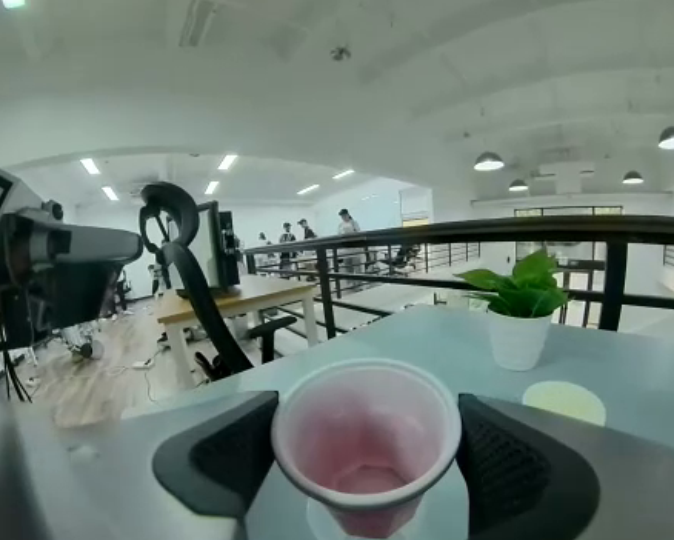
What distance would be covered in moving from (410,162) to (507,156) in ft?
9.253

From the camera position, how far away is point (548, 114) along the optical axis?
2998 millimetres

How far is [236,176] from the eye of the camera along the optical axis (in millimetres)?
5809

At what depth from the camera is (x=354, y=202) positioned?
239.96 inches

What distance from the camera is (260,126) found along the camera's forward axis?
8.941 feet

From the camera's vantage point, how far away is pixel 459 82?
306.9 centimetres

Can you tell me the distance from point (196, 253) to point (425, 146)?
5172 mm

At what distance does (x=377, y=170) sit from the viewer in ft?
13.321

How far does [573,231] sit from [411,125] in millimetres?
4820

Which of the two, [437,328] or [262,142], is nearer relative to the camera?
[437,328]

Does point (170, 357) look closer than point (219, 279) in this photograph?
No

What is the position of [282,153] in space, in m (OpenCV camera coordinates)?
(-0.759, -1.579, 3.001)

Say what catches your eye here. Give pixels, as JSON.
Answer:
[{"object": "pink cup", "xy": [368, 445]}]

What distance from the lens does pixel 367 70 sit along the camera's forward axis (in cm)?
303.5

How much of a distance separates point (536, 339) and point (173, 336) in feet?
4.039

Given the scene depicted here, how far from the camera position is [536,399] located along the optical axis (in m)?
0.145

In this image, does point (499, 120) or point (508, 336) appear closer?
point (508, 336)

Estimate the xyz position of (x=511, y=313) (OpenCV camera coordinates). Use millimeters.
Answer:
(276, 66, 304)
